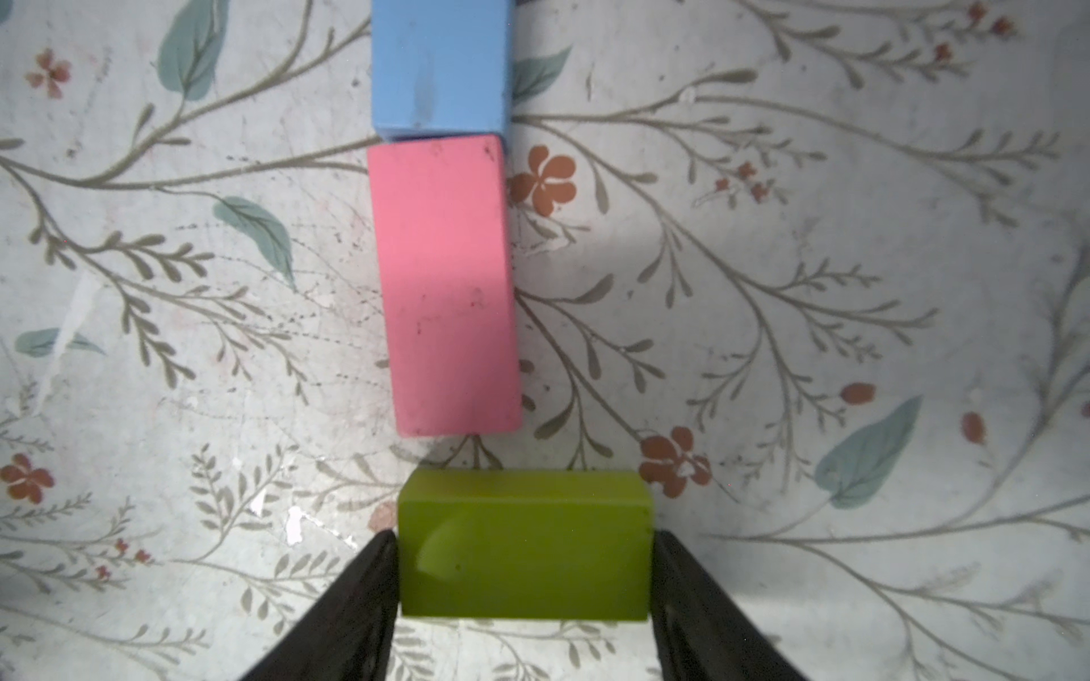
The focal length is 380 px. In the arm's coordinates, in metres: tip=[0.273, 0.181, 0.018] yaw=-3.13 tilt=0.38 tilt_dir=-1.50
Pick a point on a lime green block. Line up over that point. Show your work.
Lime green block: pixel (525, 542)
Going straight down, the gripper lands at: (530, 551)
Offset right in the picture ≈ -0.001 m
Offset up in the picture ≈ 0.006 m
Picture right, in the arm's axes = (cos(yaw), sin(yaw)) = (cos(-3.13), sin(-3.13)) = (-1.000, -0.012)
Picture up, in the arm's axes = (-sin(yaw), cos(yaw)) = (0.012, -1.000)
Move = offset right × picture right + offset up × picture up = -0.001 × (-1.000, -0.012) + 0.006 × (0.012, -1.000) = (0.001, -0.006) m
New position = tip + move = (0.273, 0.181) + (0.001, -0.006) = (0.274, 0.175) m
Distance to move = √(0.001² + (-0.006)²) = 0.006 m
Lined up to begin with (within 0.02 m)? 0.006 < 0.02, so yes
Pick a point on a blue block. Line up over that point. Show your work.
Blue block: pixel (439, 64)
Going straight down, the gripper lands at: (530, 551)
Offset right in the picture ≈ -0.020 m
Offset up in the picture ≈ 0.103 m
Picture right, in the arm's axes = (cos(yaw), sin(yaw)) = (cos(-3.13), sin(-3.13)) = (-1.000, -0.012)
Picture up, in the arm's axes = (-sin(yaw), cos(yaw)) = (0.012, -1.000)
Move = offset right × picture right + offset up × picture up = -0.020 × (-1.000, -0.012) + 0.103 × (0.012, -1.000) = (0.021, -0.103) m
New position = tip + move = (0.273, 0.181) + (0.021, -0.103) = (0.294, 0.078) m
Distance to move = √(0.021² + (-0.103)²) = 0.105 m
Lined up to begin with (within 0.02 m)? 0.105 ≥ 0.02, so no
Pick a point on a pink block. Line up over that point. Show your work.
Pink block: pixel (449, 282)
Going straight down, the gripper lands at: (530, 551)
Offset right in the picture ≈ -0.018 m
Offset up in the picture ≈ 0.061 m
Picture right, in the arm's axes = (cos(yaw), sin(yaw)) = (cos(-3.13), sin(-3.13)) = (-1.000, -0.012)
Picture up, in the arm's axes = (-sin(yaw), cos(yaw)) = (0.012, -1.000)
Move = offset right × picture right + offset up × picture up = -0.018 × (-1.000, -0.012) + 0.061 × (0.012, -1.000) = (0.019, -0.061) m
New position = tip + move = (0.273, 0.181) + (0.019, -0.061) = (0.292, 0.120) m
Distance to move = √(0.019² + (-0.061)²) = 0.064 m
Lined up to begin with (within 0.02 m)? 0.064 ≥ 0.02, so no
